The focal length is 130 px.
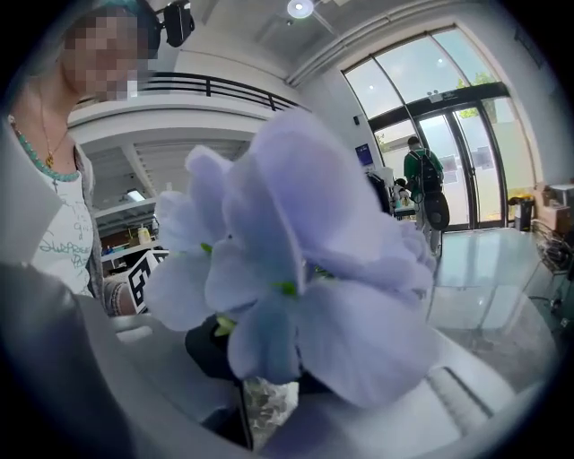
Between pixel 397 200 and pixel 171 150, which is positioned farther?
pixel 397 200

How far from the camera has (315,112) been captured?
2.99 meters

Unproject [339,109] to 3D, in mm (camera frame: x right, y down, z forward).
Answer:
(1331, -2801, 2560)

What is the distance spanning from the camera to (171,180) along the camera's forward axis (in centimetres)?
261.3

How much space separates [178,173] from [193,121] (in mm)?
1802

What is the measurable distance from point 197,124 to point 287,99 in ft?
8.99

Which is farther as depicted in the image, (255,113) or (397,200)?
(397,200)

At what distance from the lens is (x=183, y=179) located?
2.82 m

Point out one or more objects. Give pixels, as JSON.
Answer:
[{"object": "petals", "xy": [357, 324]}]

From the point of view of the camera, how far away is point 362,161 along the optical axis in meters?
2.58

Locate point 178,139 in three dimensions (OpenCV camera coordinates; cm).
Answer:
(-162.2, -132.1, 155.8)

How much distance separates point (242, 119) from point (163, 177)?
223.7 centimetres

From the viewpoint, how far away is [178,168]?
2299 mm

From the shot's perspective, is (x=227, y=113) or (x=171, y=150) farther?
(x=171, y=150)

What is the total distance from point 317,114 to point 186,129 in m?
3.28

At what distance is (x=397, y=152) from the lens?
2210 millimetres

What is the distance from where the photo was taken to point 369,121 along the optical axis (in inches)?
91.48

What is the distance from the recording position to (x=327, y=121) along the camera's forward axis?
285.5cm
